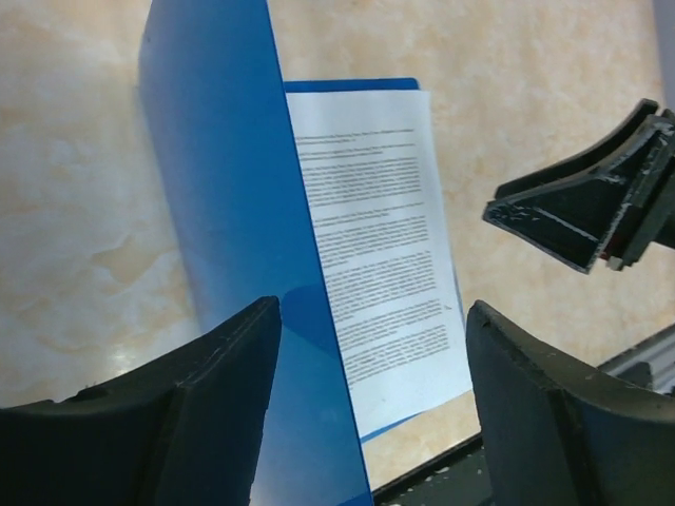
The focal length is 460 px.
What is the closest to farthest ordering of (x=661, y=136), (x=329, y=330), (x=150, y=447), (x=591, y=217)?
1. (x=150, y=447)
2. (x=329, y=330)
3. (x=661, y=136)
4. (x=591, y=217)

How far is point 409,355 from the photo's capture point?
42.9 cm

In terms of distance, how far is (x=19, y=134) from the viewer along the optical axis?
294 mm

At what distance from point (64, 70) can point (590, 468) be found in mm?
357

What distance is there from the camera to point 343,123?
40.3 centimetres

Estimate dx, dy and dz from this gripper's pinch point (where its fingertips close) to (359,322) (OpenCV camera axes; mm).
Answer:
(9, 42, 256)

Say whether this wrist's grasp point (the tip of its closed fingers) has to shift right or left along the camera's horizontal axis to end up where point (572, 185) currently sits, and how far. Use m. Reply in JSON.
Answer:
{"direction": "right", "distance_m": 0.138}

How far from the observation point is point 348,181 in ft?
1.323

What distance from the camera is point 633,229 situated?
0.270 meters

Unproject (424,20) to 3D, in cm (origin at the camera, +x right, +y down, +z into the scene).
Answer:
(8.8, -23.3, 45.0)

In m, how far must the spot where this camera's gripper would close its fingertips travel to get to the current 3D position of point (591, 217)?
0.203

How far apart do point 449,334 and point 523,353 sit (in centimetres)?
37.0

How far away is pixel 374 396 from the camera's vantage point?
0.410 meters

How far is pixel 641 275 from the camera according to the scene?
0.631 metres

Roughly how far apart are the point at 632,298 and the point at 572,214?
438 millimetres

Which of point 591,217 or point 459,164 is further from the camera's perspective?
point 459,164

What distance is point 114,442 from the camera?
5.9cm

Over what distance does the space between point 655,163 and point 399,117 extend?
23.7 cm

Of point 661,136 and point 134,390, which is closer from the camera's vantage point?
point 134,390

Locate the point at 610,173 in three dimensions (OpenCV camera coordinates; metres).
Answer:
(0.163, -0.048, 0.260)

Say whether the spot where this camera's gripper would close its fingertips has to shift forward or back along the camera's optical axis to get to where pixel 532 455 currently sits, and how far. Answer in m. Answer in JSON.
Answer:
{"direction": "back", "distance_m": 0.064}

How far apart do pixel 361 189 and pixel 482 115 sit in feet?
0.595

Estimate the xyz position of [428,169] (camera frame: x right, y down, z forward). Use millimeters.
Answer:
(91, -83, 446)

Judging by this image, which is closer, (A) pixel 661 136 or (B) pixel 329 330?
(B) pixel 329 330

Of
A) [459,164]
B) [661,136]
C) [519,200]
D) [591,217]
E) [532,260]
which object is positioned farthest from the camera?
[532,260]

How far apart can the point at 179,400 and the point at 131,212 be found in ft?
0.902

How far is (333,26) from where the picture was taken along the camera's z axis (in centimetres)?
40.1
